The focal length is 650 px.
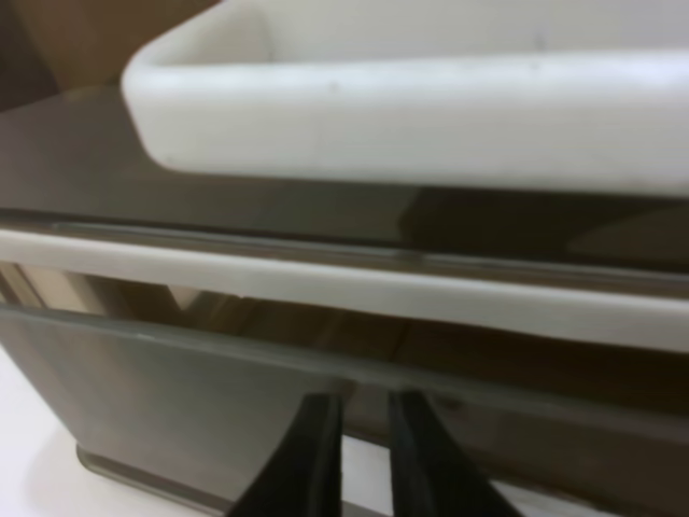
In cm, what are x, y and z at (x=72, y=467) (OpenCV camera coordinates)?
(-9.6, 7.3, 23.2)

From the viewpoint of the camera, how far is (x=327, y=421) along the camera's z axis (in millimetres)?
103

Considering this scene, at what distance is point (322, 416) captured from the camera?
0.345 ft

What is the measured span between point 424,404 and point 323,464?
0.025m

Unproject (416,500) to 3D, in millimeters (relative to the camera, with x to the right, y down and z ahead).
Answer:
(9, 32, 87)

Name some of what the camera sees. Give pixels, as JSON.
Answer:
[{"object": "white frame strip", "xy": [323, 282]}]

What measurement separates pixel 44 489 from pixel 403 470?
177 millimetres

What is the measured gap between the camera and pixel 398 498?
10.4cm

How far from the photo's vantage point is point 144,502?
8.46 inches

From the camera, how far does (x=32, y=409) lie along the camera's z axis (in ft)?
0.845

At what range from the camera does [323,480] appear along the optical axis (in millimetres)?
88

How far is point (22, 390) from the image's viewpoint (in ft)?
0.880

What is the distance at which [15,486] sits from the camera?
0.755ft
